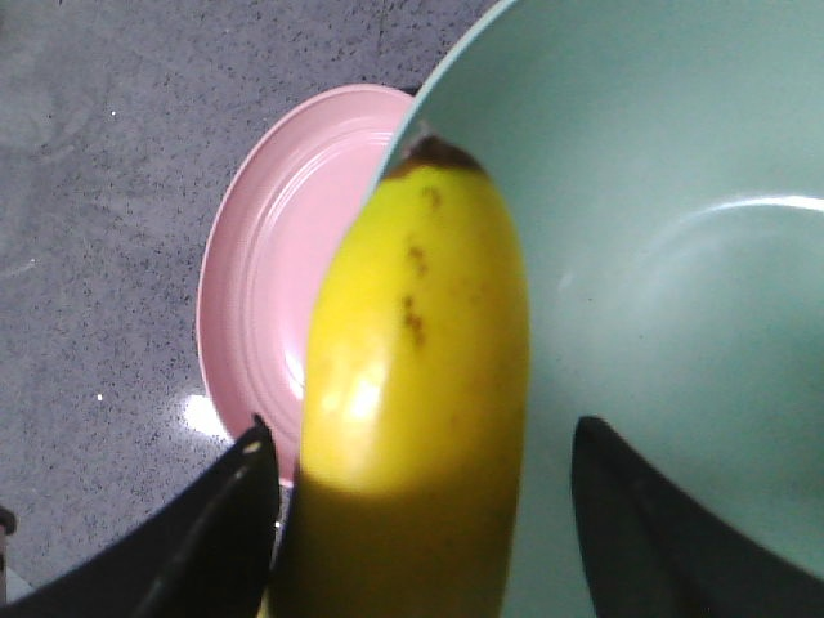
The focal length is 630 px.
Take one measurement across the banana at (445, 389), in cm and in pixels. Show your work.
Physical size ≈ 3.7 cm
Edge pixels: (306, 369), (525, 401)
Size in the image = sqrt((525 - 306)^2 + (401 - 369)^2) = 221 px
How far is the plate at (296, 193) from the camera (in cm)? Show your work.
Physical size ≈ 19.2 cm
Edge pixels: (228, 430), (335, 88)
Size in the image = sqrt((335 - 228)^2 + (430 - 88)^2) = 358 px
Depth = focal length * physical size / size in the image = 630 * 19.2 / 358 = 33.8 cm
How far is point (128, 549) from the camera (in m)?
0.078
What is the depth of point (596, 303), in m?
0.233
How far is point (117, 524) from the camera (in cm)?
43.9
